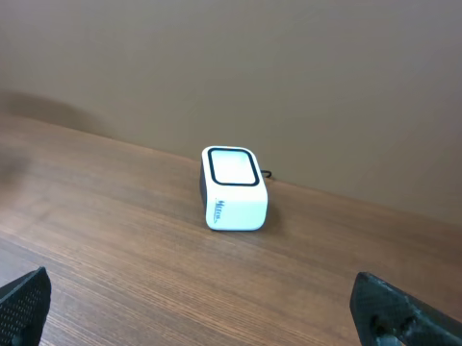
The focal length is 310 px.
Which way, and how far, should the hand shift sideways to be centered on the white box-shaped barcode scanner near column 233, row 187? In cm, please. Looks like 4 cm to the right.
Tool tip moves 48 cm along its heading. Still short of the white box-shaped barcode scanner near column 233, row 187 afterwards? Write 1 for yes and 0 for no. 0
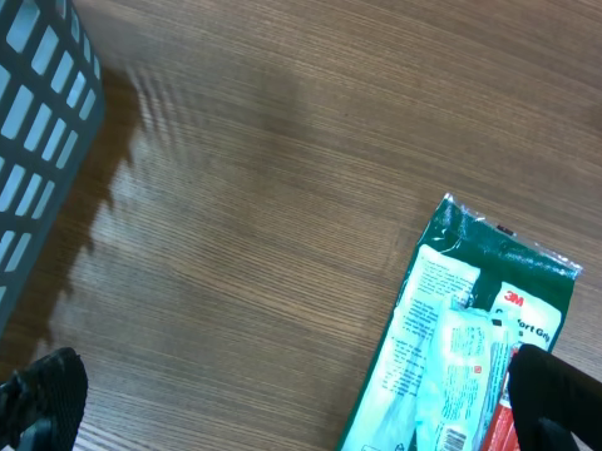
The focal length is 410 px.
Which way, and how far, should the hand shift sideways to be centered on the green packet near column 479, row 269? In cm, please. Looks like 14 cm to the right.
Tool tip moves 9 cm along its heading. Still short of the green packet near column 479, row 269 afterwards? Write 1 for yes and 0 for no. 1
